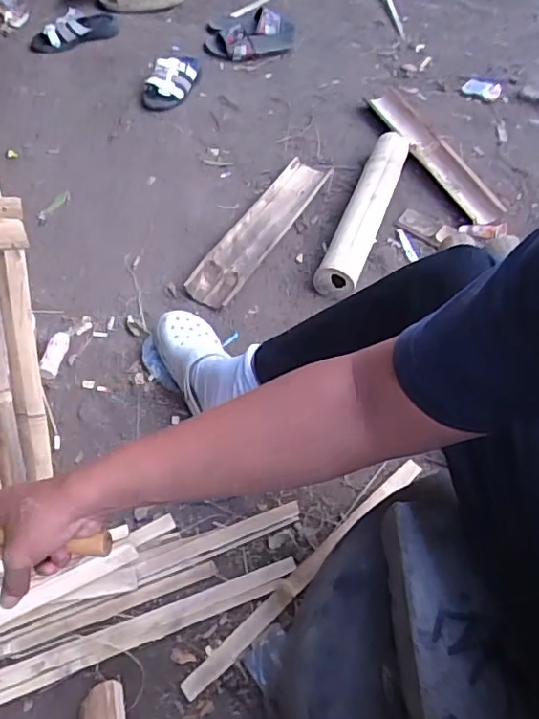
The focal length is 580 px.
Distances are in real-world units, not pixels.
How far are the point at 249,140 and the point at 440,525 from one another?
1136 mm

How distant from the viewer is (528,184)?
1.473 metres

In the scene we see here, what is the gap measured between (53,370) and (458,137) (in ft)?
3.809

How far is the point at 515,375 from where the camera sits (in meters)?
0.333

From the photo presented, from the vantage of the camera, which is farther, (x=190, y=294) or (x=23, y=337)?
(x=190, y=294)

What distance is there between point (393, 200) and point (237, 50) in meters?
0.713

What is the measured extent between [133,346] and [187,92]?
77.5 cm

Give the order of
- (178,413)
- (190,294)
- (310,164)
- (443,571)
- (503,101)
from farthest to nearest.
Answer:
(503,101) → (310,164) → (190,294) → (178,413) → (443,571)

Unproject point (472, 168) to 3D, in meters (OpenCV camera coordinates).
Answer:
(0.504, -0.474, 1.429)

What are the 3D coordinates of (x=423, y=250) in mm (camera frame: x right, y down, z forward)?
(347, -246, 1294)

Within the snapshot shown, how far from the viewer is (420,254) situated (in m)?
1.296

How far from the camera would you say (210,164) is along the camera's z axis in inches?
55.75

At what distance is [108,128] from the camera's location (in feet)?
4.681

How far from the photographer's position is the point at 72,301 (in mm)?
1153

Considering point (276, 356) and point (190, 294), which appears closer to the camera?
point (276, 356)

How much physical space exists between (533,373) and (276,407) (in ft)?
0.653

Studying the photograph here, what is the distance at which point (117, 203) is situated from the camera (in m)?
1.315

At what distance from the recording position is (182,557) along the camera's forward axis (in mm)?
868

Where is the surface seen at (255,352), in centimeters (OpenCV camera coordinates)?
(-2.2, -1.1, 90.1)

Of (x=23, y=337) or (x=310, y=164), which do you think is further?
(x=310, y=164)

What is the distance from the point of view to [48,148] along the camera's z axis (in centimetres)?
137.4

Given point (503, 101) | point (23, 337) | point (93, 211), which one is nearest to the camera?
point (23, 337)

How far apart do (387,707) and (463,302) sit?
0.477m
